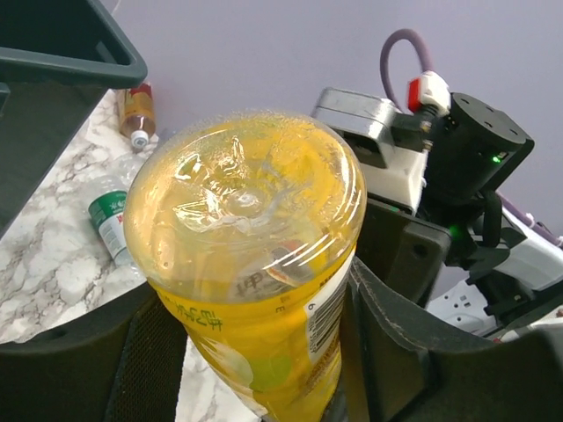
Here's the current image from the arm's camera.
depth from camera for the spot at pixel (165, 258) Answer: 8.1 centimeters
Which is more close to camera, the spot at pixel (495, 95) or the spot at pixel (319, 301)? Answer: The spot at pixel (319, 301)
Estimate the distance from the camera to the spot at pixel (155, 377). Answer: 9.1 centimeters
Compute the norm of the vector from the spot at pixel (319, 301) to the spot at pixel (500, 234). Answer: 27.1 centimeters
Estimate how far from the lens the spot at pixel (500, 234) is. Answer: 30.4 centimeters
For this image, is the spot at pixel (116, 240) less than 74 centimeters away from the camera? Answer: Yes
